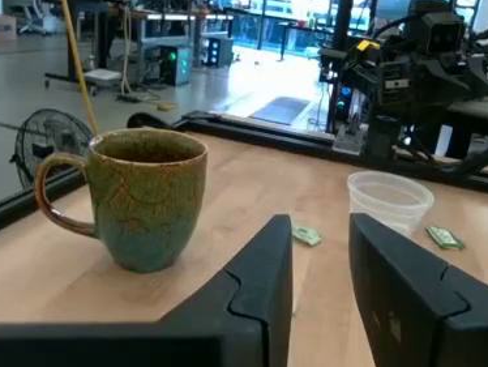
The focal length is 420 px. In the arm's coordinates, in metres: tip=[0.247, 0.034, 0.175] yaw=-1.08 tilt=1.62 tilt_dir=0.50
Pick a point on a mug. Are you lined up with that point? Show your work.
Mug: pixel (142, 167)
Going straight down, the gripper lands: below the image
Error right in the image ≈ -0.111 m
Error up in the image ≈ 0.223 m
Image right, in the arm's axes = (cos(yaw), sin(yaw)) = (cos(-1.08), sin(-1.08)) = (0.471, -0.882)
Image up, in the arm's axes = (-sin(yaw), cos(yaw)) = (0.882, 0.471)
Move = error right × image right + error up × image up = -0.111 × (0.471, -0.882) + 0.223 × (0.882, 0.471) = (0.144, 0.203) m
Target = tip + move = (0.247, 0.034) + (0.144, 0.203) = (0.391, 0.237) m
Distance to move = √(0.144² + 0.203²) = 0.249 m
Lined up (within 0.02 m)? 0.249 ≥ 0.02, so no
